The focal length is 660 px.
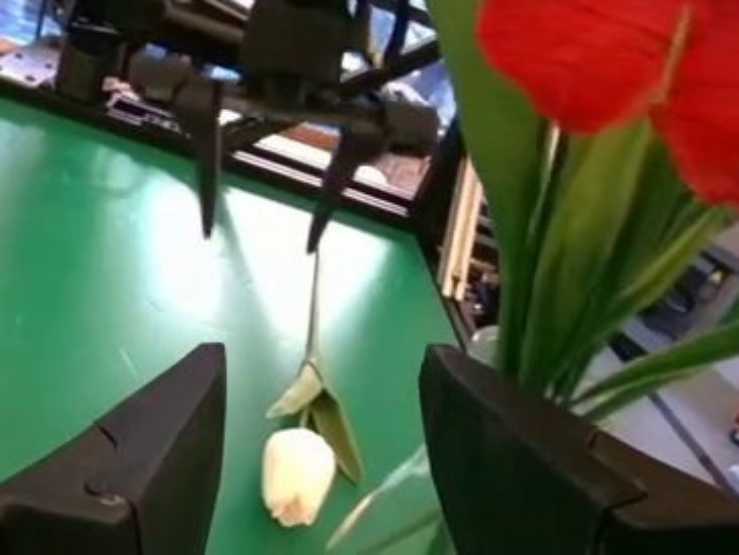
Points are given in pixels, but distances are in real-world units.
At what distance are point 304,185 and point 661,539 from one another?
622 millimetres

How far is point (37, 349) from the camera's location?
1.055 feet

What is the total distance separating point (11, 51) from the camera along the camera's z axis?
0.618 meters

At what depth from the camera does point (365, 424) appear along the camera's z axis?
0.394 meters

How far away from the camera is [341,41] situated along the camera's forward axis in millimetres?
342

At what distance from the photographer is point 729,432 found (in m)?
2.538

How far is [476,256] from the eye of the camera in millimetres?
682

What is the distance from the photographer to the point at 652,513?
2.45 inches

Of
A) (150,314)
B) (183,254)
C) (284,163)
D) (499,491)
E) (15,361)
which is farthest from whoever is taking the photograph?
(284,163)

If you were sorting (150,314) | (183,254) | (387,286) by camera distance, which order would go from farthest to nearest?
1. (387,286)
2. (183,254)
3. (150,314)

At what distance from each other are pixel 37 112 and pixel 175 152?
0.133 metres

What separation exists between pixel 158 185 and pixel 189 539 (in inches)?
20.05

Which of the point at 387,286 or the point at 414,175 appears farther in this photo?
the point at 414,175

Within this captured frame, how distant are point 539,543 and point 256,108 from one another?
333mm

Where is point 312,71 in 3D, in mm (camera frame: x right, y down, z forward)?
(-30, -107, 340)

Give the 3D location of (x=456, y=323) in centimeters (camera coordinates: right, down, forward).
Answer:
(7.0, 3.8, 56.6)

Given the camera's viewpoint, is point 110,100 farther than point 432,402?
Yes

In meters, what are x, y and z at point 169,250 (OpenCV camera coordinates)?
(-0.147, -0.020, 0.466)

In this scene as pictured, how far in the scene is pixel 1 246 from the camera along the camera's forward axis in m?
0.380

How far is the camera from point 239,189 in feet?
2.013

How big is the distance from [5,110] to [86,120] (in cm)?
7.3

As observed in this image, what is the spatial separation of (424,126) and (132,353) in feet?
0.685
